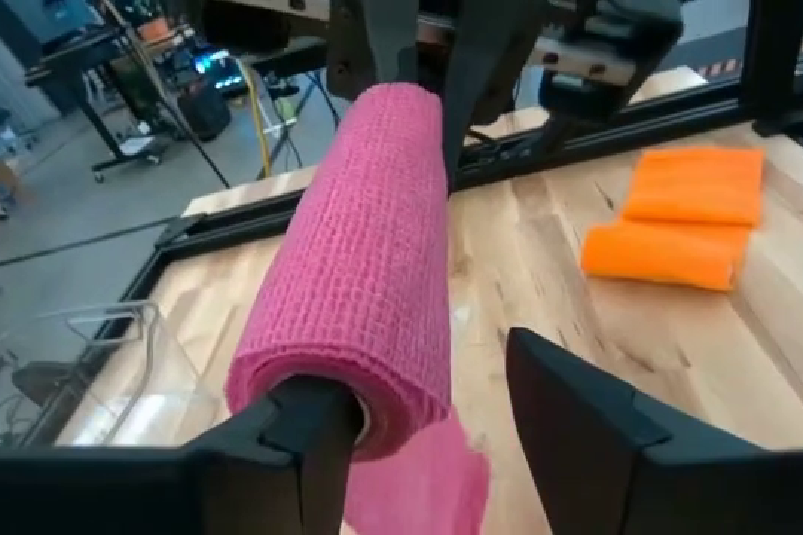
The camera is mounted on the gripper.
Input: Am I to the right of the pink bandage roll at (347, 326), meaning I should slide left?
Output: Yes.
